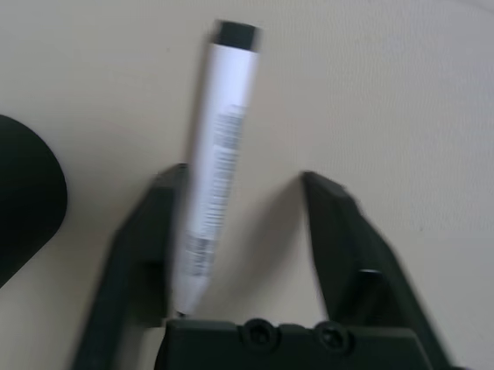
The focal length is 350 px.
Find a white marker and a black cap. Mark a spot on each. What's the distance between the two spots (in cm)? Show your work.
White marker: at (232, 59), depth ≈ 10.9 cm
Black cap: at (236, 35), depth ≈ 10.8 cm
Difference across the image ≈ 0.8 cm
Depth difference = 10.9 - 10.8 = 0.1 cm
Straight-line distance = √(difference across the image² + depth difference²) = √(0.8² + 0.1²) = 0.8 cm
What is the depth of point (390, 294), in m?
0.075
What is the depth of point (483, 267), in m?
0.126
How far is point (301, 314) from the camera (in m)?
0.144
